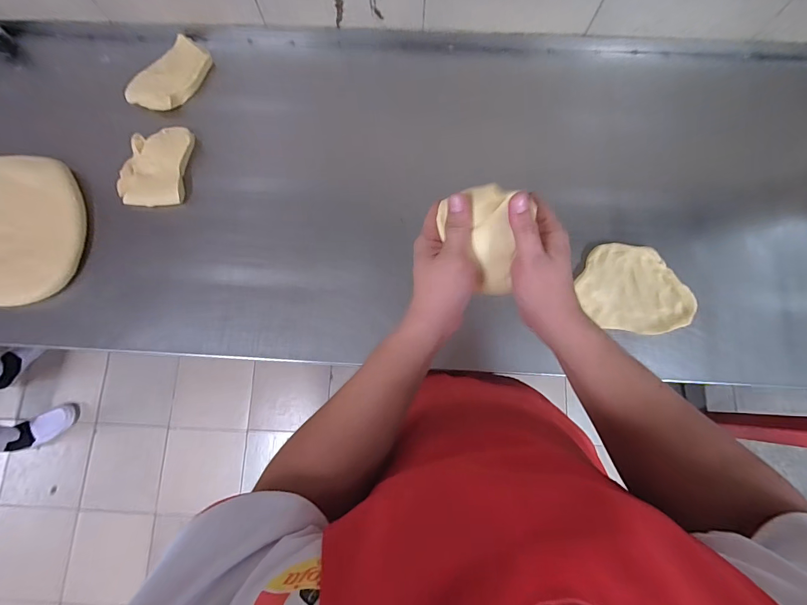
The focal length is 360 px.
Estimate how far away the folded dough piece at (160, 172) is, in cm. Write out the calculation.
Edge pixels: (162, 128), (162, 207)
Real size ≈ 13.9 cm
Size in pixels = 207 − 128 = 79 px
Depth = focal length × real size / size in pixels = 360 × 13.9 / 79 = 63.3 cm
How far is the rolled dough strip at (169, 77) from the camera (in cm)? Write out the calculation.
Edge pixels: (141, 107), (204, 47)
Real size ≈ 16.1 cm
Size in pixels = √((204 − 141)² + (107 − 47)²) = 87 px
Depth = focal length × real size / size in pixels = 360 × 16.1 / 87 = 66.6 cm
